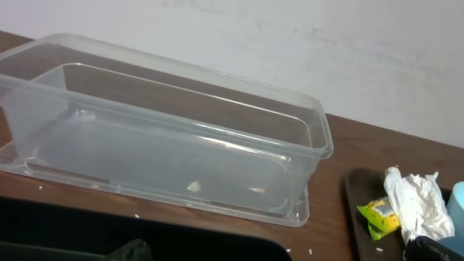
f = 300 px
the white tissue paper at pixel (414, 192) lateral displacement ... right: 168 millimeters
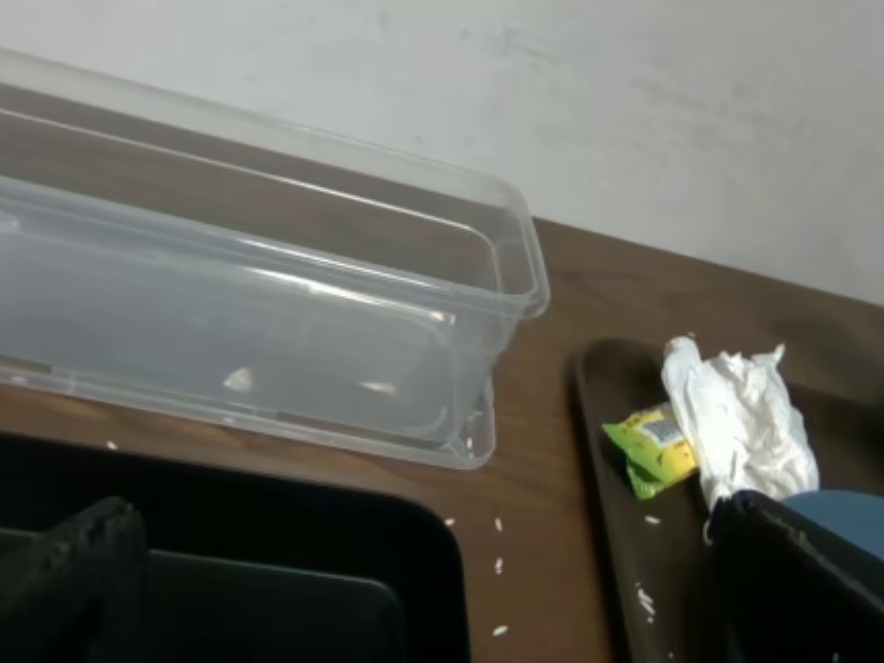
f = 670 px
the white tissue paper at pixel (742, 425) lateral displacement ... right: 171 millimeters
